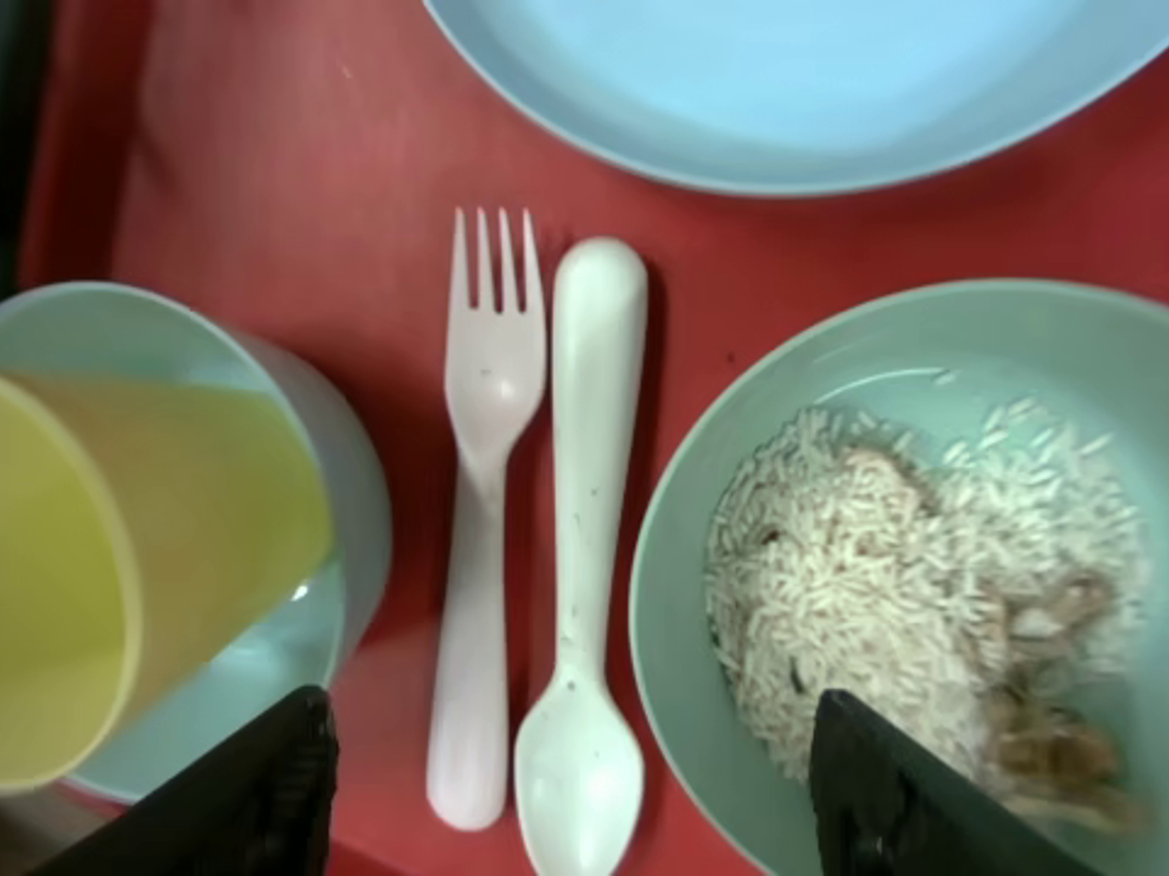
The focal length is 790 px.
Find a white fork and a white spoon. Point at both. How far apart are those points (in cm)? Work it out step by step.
White fork: at (495, 354), depth ≈ 18.8 cm
White spoon: at (575, 745), depth ≈ 19.3 cm
Offset in the image plane ≈ 9.7 cm
Depth offset = 19.3 − 18.8 = 0.5 cm
Total distance = √(offset in the image plane² + depth offset²) = √(9.7² + 0.5²) = 9.7 cm
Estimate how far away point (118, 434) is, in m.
0.13
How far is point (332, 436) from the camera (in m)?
0.17
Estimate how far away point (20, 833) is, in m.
0.26
